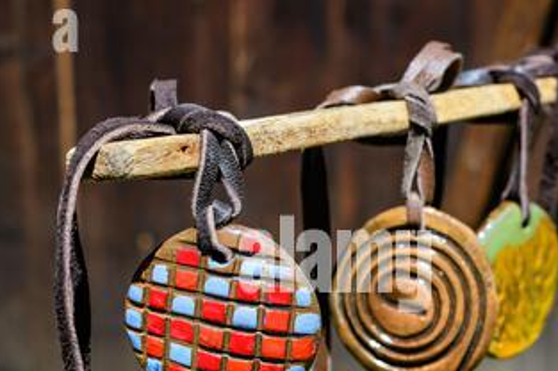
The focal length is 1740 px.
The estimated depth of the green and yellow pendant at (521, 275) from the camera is 54.7 centimeters.
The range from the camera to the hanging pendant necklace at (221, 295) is 44.0 centimeters.
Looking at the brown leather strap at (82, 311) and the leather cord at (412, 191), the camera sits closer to the brown leather strap.
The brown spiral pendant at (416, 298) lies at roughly 50.0 centimeters from the camera.
